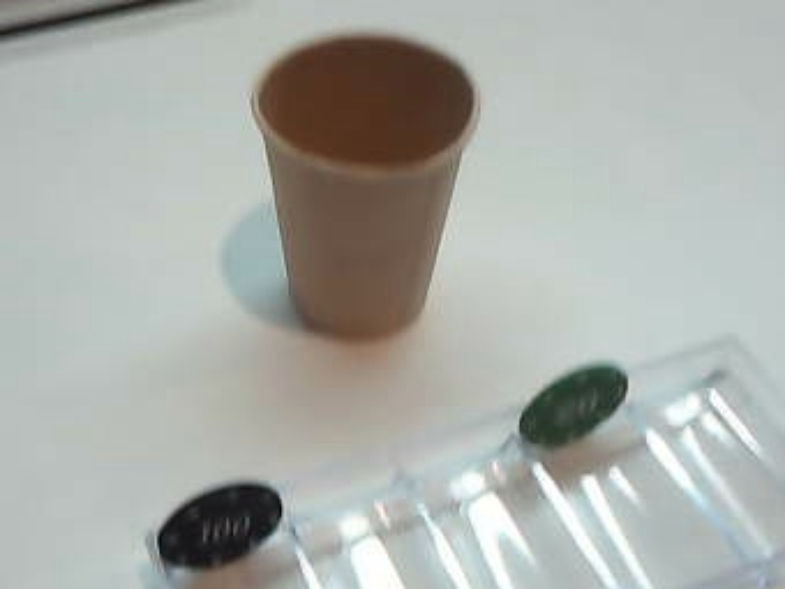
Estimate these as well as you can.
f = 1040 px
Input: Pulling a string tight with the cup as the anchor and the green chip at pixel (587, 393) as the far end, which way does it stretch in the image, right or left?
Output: Right.
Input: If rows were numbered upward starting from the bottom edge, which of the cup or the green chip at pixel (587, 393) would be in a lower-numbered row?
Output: The green chip.
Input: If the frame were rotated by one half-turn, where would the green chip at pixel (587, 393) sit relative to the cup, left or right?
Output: Left.
